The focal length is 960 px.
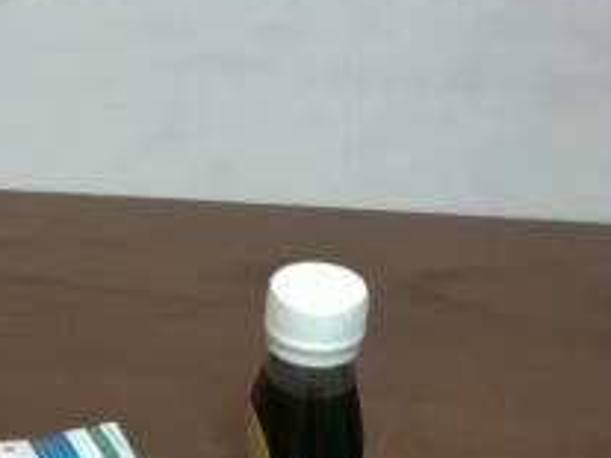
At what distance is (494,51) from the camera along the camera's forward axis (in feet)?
1.867

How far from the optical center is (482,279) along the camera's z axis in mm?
550

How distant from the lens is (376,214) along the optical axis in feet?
2.024

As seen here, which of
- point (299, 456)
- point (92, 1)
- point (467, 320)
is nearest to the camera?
point (299, 456)

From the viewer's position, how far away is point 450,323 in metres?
0.502

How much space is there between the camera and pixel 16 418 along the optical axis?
0.393 m

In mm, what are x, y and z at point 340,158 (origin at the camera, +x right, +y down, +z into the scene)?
(18, -41, 595)

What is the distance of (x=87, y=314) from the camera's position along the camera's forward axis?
477 mm

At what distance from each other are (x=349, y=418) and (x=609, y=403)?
19.6 centimetres

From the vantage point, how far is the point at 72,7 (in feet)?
1.794

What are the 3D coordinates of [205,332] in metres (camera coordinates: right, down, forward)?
(-0.050, 0.051, 0.472)

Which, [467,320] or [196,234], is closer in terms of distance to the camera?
[467,320]

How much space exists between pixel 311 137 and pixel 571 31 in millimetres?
149

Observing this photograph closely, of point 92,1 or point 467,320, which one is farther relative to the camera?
point 92,1

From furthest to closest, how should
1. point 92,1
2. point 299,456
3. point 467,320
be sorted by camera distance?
point 92,1 > point 467,320 > point 299,456

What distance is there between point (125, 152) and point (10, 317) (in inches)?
6.13

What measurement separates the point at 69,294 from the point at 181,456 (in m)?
0.148

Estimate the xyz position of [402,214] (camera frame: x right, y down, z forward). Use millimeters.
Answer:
(57, -7, 618)

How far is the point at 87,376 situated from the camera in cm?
42.6

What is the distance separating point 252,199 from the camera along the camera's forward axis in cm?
60.7

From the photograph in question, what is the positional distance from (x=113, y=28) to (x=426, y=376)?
26.5 centimetres

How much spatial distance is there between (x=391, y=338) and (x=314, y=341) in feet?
0.686

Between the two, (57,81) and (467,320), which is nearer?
(467,320)
